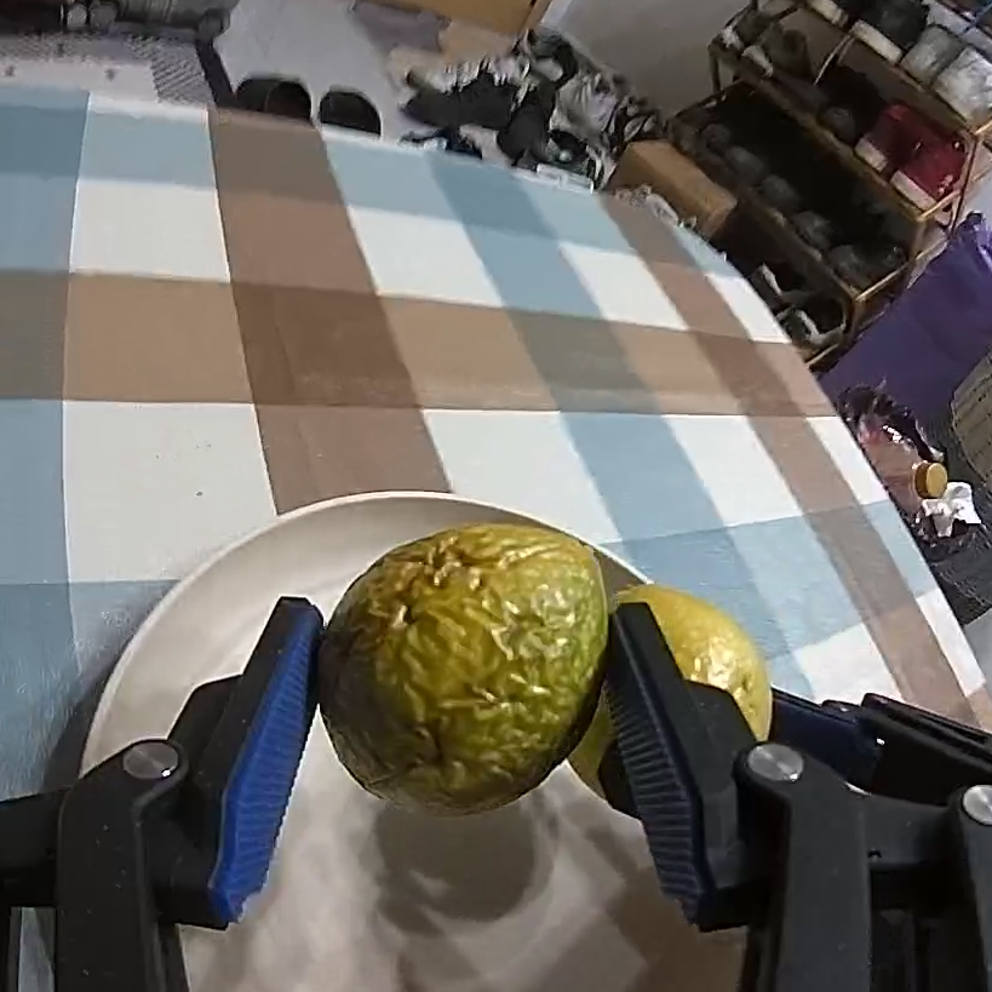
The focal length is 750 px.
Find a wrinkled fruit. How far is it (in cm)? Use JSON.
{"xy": [465, 647], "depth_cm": 9.9}
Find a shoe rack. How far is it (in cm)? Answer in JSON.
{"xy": [990, 138], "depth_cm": 117.0}
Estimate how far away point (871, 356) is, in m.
1.338
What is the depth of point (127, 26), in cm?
129.7
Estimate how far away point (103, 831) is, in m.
0.063
